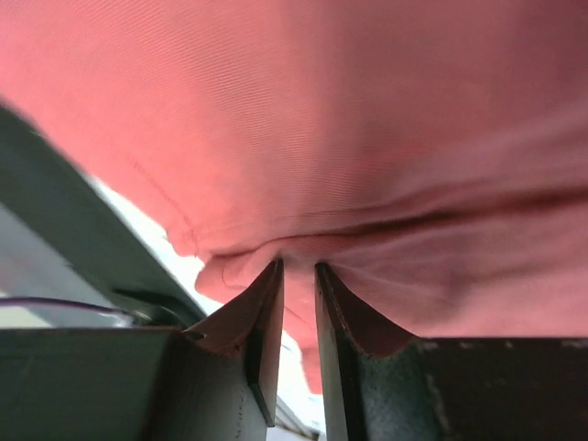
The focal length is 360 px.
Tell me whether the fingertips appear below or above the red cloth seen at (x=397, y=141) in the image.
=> below
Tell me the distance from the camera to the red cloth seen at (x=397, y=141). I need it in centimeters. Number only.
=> 9.7
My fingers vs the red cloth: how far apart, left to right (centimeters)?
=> 2.7 to the right
